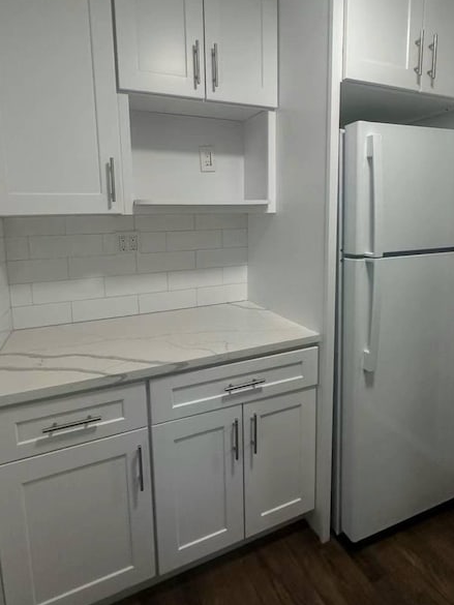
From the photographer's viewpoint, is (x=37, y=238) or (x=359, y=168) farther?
(x=37, y=238)

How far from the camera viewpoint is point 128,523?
130 centimetres

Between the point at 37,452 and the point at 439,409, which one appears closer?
the point at 37,452

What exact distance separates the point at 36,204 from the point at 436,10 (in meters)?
1.75

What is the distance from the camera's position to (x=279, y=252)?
1.64 meters

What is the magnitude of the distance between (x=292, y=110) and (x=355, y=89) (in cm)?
26

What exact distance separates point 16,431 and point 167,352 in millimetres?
495

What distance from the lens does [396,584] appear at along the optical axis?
57.7 inches

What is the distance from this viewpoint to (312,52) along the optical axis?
1234mm

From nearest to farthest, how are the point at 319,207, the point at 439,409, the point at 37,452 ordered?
the point at 37,452
the point at 319,207
the point at 439,409

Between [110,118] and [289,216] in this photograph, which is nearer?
[110,118]

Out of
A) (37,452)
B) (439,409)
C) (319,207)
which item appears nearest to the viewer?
(37,452)

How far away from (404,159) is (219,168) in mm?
892

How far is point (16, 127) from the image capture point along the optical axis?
115 centimetres

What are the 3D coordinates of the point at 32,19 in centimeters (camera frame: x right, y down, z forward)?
(-66, -97, 108)

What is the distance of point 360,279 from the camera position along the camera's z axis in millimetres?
1314

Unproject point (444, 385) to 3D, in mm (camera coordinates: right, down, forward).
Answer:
(970, 352, 1592)

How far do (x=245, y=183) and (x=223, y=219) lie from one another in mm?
229

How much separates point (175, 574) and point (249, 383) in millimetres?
836

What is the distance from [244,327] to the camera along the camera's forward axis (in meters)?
1.56

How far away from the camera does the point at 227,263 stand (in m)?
1.95

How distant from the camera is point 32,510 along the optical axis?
1.16 m

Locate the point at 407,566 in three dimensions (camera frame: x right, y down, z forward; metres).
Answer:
(0.73, 1.04, 1.53)
